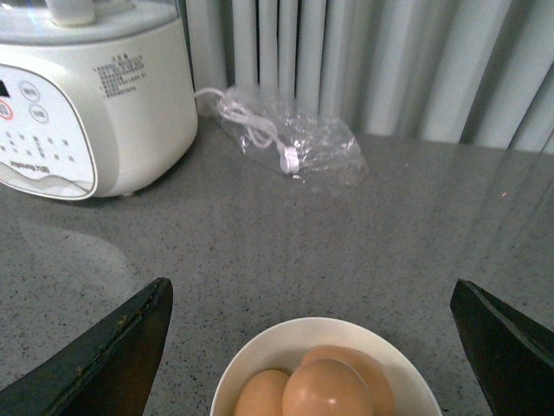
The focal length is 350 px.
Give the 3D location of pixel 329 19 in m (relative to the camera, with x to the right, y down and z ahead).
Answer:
(0.068, -0.255, 0.453)

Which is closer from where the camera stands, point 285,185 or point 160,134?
point 160,134

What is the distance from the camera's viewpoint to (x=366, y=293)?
0.960 ft

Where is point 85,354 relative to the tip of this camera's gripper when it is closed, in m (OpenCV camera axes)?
(-0.046, 0.006, -0.033)

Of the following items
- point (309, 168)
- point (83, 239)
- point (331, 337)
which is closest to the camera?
point (331, 337)

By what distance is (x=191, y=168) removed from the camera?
447 mm

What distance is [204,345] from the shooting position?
251mm

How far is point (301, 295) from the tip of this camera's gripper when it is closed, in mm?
195

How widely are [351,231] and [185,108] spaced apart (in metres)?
0.24

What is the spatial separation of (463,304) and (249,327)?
19.3cm

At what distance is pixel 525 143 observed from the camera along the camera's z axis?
1.692 feet

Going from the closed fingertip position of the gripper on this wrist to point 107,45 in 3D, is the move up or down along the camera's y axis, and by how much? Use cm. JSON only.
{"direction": "up", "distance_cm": 16.2}

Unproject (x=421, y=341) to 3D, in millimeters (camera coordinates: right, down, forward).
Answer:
(108, 97, 257)

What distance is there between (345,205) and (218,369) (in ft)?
0.75

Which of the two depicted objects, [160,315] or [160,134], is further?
[160,134]

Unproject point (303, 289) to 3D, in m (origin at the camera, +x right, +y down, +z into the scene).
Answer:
(0.022, 0.066, 0.294)

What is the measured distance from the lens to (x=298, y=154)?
16.71 inches

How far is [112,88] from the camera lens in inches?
11.82

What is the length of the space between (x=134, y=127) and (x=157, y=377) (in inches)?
8.83

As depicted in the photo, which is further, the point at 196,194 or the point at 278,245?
the point at 196,194

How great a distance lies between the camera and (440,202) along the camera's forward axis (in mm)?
403

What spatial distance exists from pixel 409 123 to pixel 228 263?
0.39 meters

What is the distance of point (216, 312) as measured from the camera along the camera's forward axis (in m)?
0.27

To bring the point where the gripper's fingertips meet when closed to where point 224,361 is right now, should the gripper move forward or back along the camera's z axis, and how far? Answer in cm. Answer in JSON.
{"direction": "forward", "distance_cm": 14.1}

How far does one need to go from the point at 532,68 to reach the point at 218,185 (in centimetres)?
43.7

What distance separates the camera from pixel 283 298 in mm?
286

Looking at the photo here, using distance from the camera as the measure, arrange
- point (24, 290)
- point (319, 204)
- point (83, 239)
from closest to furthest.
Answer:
point (24, 290)
point (83, 239)
point (319, 204)
